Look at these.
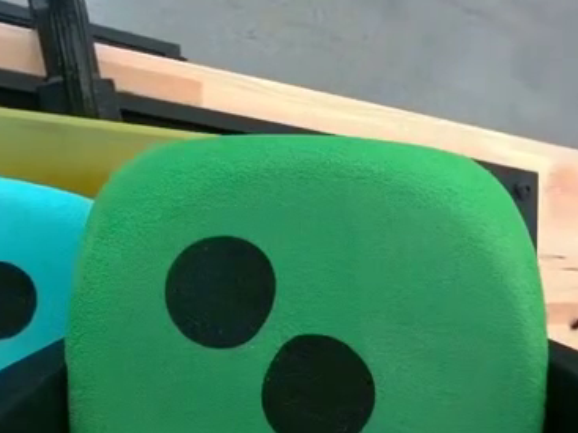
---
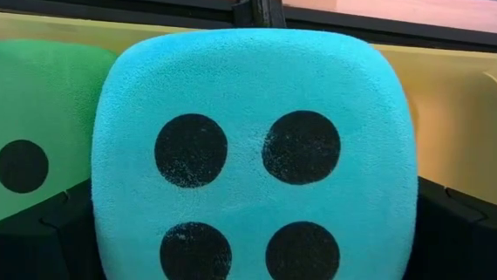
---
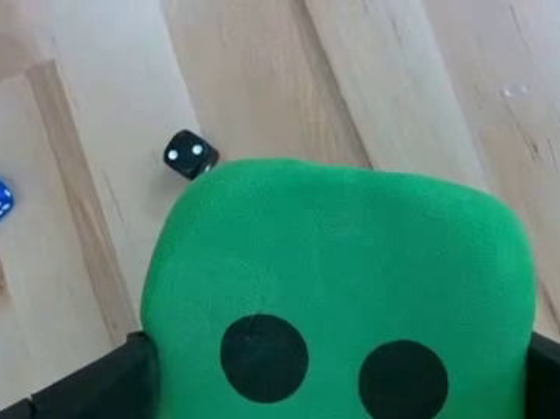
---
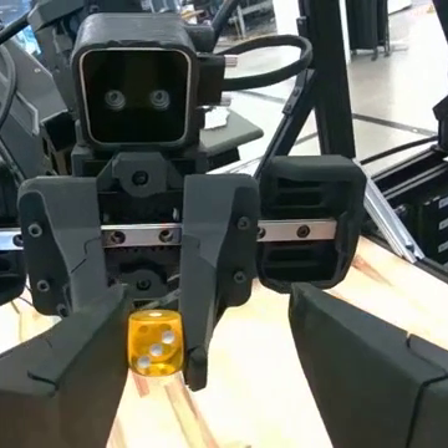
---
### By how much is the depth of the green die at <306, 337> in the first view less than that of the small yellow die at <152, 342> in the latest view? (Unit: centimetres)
2.5 centimeters

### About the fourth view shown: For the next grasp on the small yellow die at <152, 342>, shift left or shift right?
Left

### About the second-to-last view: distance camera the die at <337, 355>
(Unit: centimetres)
9.7 centimeters

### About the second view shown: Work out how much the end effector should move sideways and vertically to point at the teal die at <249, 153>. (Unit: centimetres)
Left 0.5 centimeters, up 2.6 centimeters

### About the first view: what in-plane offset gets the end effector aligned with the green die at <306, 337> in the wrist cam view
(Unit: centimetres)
Left 0.3 centimeters, up 1.8 centimeters

